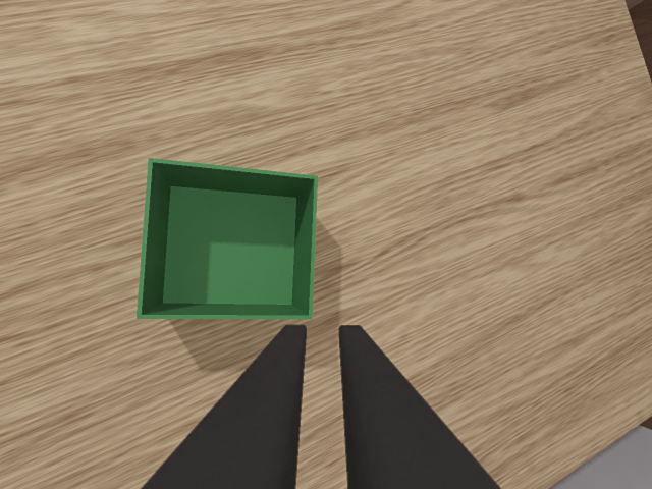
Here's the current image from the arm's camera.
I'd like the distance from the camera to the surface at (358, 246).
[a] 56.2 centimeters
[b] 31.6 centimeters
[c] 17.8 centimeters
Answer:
[b]
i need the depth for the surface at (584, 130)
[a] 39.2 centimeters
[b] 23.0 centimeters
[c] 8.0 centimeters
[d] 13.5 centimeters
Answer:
[a]
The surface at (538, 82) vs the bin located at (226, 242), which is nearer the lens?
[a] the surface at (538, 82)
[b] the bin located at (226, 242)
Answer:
[b]
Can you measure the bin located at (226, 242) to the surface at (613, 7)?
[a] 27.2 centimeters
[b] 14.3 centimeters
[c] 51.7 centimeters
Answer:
[c]
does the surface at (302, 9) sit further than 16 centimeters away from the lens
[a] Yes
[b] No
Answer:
[a]
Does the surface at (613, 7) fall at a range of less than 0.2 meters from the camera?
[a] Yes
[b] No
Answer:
[b]
